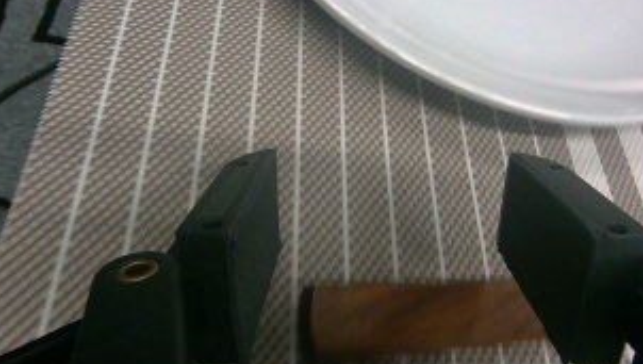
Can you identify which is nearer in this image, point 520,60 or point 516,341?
point 516,341

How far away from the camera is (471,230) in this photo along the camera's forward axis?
12.5 cm

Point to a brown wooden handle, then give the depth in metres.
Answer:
(420, 313), 0.099 metres

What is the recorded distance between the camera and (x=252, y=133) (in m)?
0.126

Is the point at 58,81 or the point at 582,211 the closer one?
the point at 582,211

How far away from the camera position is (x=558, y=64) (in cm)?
15.8

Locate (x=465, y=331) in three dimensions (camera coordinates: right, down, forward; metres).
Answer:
(0.032, 0.033, 0.101)

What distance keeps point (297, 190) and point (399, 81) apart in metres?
0.052

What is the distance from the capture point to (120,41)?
131mm

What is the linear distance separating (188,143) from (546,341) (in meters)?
0.105

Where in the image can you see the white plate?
[539,13]

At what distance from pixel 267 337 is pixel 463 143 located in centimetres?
8.0

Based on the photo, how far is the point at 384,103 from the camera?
14.0 centimetres

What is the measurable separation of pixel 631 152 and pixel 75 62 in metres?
0.174

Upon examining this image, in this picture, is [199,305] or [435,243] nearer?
[199,305]

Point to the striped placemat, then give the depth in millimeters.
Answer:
(220, 109), 128 millimeters

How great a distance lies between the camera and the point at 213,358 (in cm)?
7.3

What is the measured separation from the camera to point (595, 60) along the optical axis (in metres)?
0.162

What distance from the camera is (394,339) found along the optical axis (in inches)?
3.82

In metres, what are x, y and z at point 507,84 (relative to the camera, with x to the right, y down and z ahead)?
(0.055, -0.029, 0.134)
